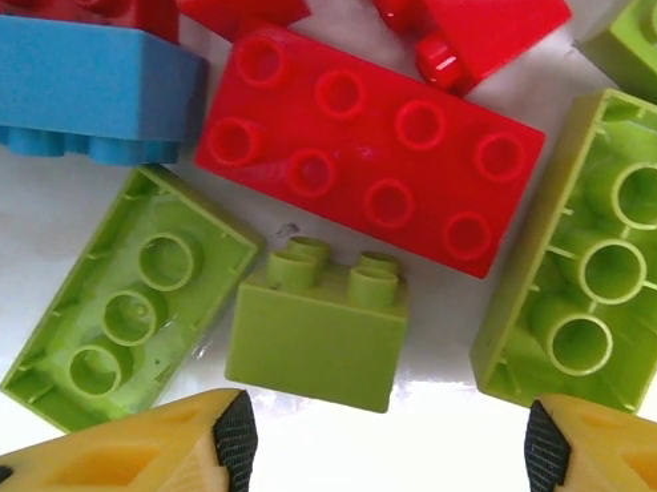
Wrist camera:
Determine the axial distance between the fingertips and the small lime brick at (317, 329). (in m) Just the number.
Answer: 0.011
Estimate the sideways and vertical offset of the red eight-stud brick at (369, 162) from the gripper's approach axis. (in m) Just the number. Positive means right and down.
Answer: -0.004, -0.038
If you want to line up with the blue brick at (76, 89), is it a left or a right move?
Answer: left
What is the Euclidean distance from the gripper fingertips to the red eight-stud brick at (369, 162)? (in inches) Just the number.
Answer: 1.9
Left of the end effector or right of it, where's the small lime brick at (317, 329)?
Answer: left
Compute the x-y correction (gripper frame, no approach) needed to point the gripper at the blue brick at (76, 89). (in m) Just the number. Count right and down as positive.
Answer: -0.055, -0.054
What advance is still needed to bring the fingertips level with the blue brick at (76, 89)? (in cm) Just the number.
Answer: 2.3
